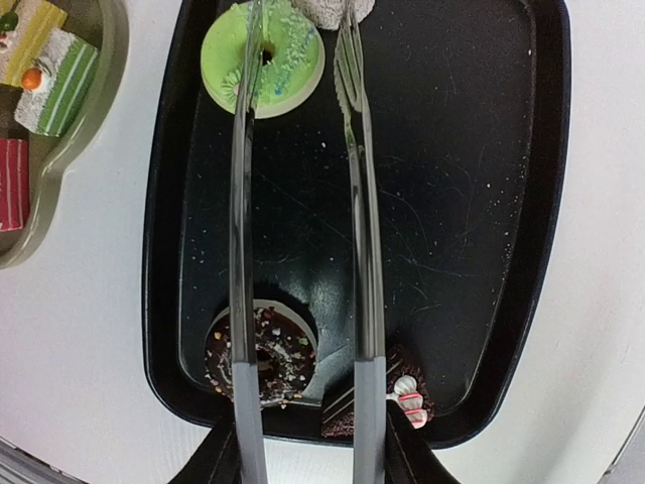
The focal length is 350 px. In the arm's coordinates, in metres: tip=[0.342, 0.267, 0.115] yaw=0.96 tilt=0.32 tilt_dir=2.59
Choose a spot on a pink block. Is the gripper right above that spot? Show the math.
Pink block: pixel (18, 211)
Spot straight below the gripper: (316, 300)
Error right in the picture ≈ -0.213 m
Error up in the picture ≈ 0.065 m
Picture right, in the arm's axes = (cos(yaw), sin(yaw)) = (cos(0.96), sin(0.96)) = (0.574, 0.819)
Picture up, in the arm's axes = (-sin(yaw), cos(yaw)) = (-0.819, 0.574)
Move = error right × picture right + error up × picture up = -0.213 × (0.574, 0.819) + 0.065 × (-0.819, 0.574) = (-0.175, -0.137) m
Target = tip + move = (0.342, 0.267) + (-0.175, -0.137) = (0.167, 0.130) m
Length of the move = √((-0.175)² + (-0.137)²) = 0.222 m
Lined up (within 0.02 m)? 0.222 ≥ 0.02, so no
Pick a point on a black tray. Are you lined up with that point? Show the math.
Black tray: pixel (467, 76)
Spot straight below the gripper: (316, 300)
Error right in the picture ≈ 0.097 m
Error up in the picture ≈ 0.140 m
Picture right, in the arm's axes = (cos(yaw), sin(yaw)) = (cos(0.96), sin(0.96)) = (0.574, 0.819)
Picture up, in the arm's axes = (-sin(yaw), cos(yaw)) = (-0.819, 0.574)
Move = error right × picture right + error up × picture up = 0.097 × (0.574, 0.819) + 0.140 × (-0.819, 0.574) = (-0.059, 0.160) m
Target = tip + move = (0.342, 0.267) + (-0.059, 0.160) = (0.283, 0.427) m
Length of the move = √((-0.059)² + 0.160²) = 0.171 m
Lined up (within 0.02 m)? 0.171 ≥ 0.02, so no
